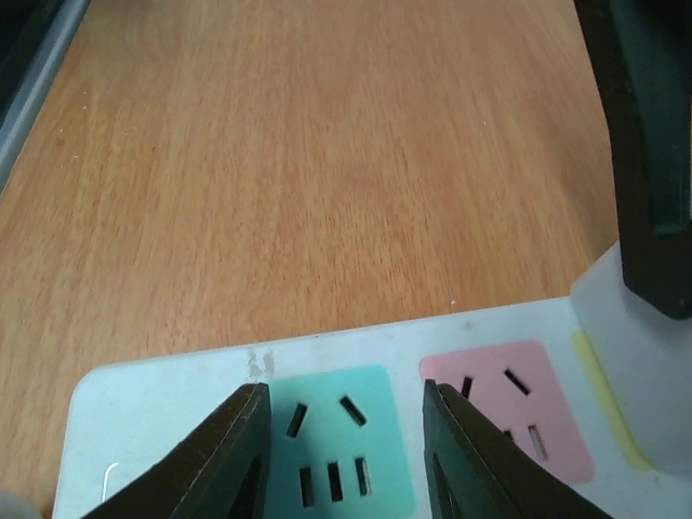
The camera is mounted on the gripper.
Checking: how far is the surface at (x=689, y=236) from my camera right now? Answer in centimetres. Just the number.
7.1

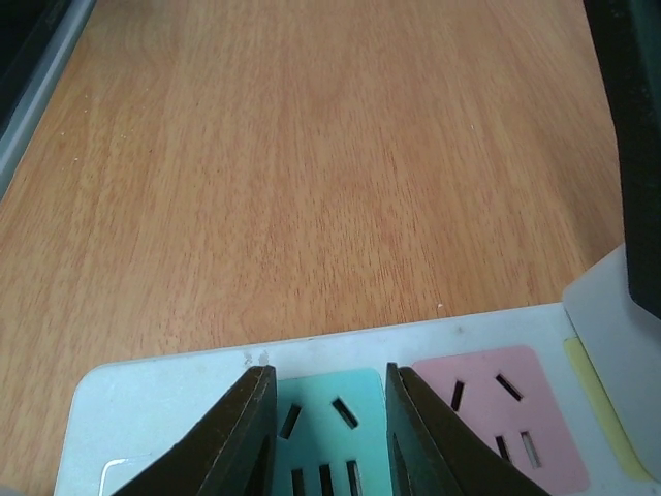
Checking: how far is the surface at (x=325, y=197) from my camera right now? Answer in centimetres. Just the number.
17.1

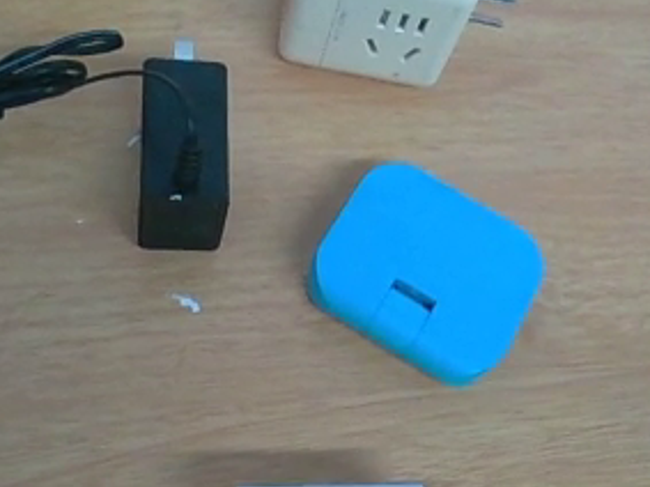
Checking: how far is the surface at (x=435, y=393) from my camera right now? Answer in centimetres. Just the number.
27.8

